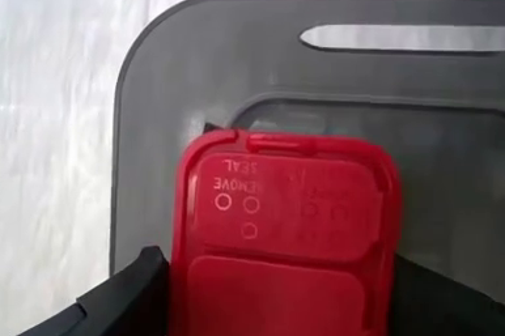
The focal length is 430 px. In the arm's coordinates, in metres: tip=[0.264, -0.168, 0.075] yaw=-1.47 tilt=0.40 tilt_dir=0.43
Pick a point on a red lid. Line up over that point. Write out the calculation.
Red lid: at (289, 203)
Going straight down, the gripper lands at: (266, 270)
Error right in the picture ≈ 0.007 m
Error up in the picture ≈ 0.016 m
Picture right, in the arm's axes = (cos(yaw), sin(yaw)) = (cos(-1.47), sin(-1.47)) = (0.101, -0.995)
Picture up, in the arm's axes = (-sin(yaw), cos(yaw)) = (0.995, 0.101)
Move = error right · picture right + error up · picture up = 0.007 · (0.101, -0.995) + 0.016 · (0.995, 0.101) = (0.017, -0.005) m
New position = tip + move = (0.264, -0.168) + (0.017, -0.005) = (0.281, -0.173) m
Distance to move = √(0.017² + (-0.005)²) = 0.018 m
Lined up to begin with (within 0.02 m)? 0.018 < 0.02, so yes
